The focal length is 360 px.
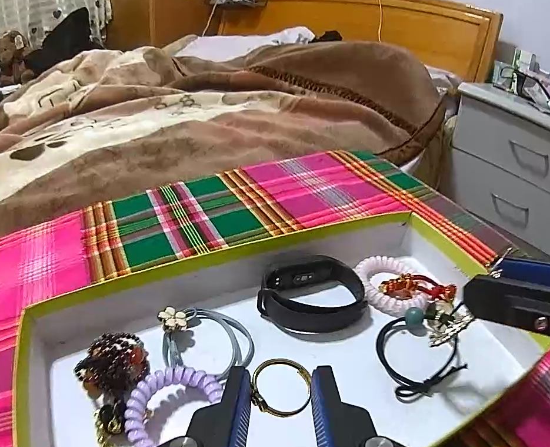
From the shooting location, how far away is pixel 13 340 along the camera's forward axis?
7.33 inches

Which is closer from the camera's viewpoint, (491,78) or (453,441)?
(453,441)

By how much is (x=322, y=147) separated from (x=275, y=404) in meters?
0.514

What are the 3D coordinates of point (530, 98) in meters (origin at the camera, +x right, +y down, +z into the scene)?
(0.685, -0.377, 0.767)

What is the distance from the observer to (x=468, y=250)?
287 millimetres

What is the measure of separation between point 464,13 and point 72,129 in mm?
1226

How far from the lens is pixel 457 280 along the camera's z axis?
0.769 feet

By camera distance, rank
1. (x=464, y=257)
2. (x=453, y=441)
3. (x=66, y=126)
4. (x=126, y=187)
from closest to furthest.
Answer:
1. (x=453, y=441)
2. (x=464, y=257)
3. (x=126, y=187)
4. (x=66, y=126)

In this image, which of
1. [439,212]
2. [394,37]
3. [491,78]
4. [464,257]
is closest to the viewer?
[464,257]

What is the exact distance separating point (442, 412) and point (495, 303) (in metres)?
0.076

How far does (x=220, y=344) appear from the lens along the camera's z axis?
0.636ft

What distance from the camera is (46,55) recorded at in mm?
1724

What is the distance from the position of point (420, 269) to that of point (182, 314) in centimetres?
17.9

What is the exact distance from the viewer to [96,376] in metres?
0.151

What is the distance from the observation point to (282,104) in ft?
2.806

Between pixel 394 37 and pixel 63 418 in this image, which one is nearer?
pixel 63 418

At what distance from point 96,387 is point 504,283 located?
0.642 feet

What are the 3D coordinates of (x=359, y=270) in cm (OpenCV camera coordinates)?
(5.8, 3.1, 24.2)

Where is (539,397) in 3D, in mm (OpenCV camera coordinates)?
(166, 100, 161)

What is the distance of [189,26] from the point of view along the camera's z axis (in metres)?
1.748

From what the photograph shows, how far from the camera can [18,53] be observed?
1.625m

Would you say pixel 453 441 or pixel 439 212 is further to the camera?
pixel 439 212

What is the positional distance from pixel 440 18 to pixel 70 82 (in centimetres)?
127.2
